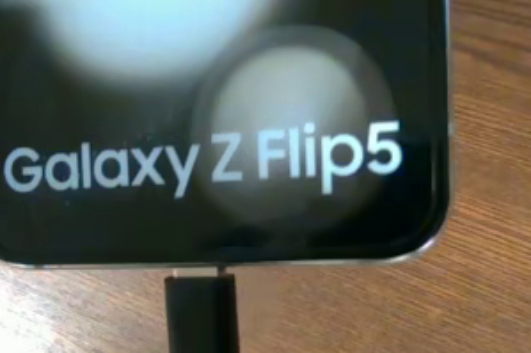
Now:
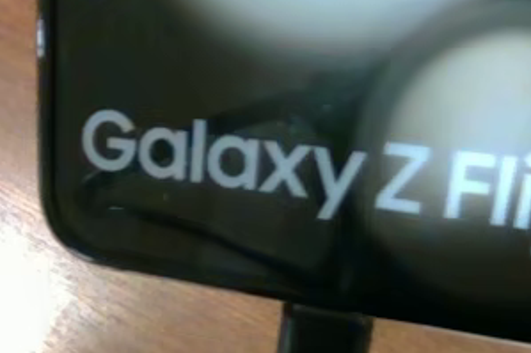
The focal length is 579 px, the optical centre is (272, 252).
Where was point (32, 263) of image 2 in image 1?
[18, 306]
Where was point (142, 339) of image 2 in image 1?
out of view
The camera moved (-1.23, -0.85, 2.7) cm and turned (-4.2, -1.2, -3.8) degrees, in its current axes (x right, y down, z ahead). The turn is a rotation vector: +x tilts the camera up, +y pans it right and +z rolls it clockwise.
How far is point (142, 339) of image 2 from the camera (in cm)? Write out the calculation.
In image 1: out of view, so can't triangulate
Estimated depth ~ 29.4 cm
